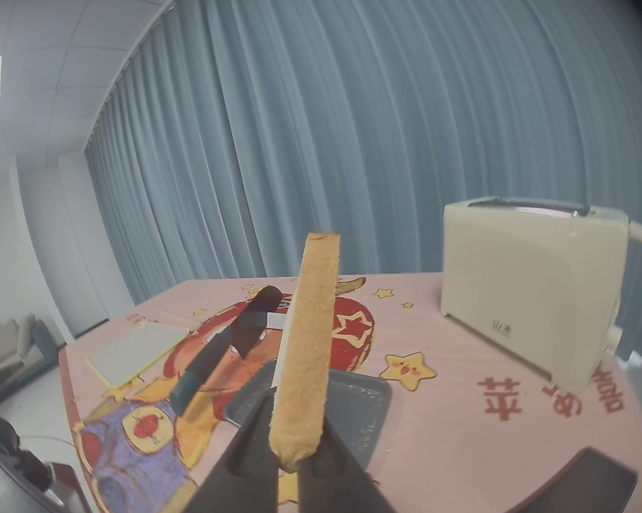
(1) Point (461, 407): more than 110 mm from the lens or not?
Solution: yes
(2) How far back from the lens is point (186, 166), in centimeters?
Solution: 130.2 cm
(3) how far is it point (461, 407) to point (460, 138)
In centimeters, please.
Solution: 93.1 cm
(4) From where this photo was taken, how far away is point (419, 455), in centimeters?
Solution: 13.0 cm
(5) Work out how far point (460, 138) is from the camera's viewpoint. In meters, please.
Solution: 0.736 m
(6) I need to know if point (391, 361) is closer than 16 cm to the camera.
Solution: no
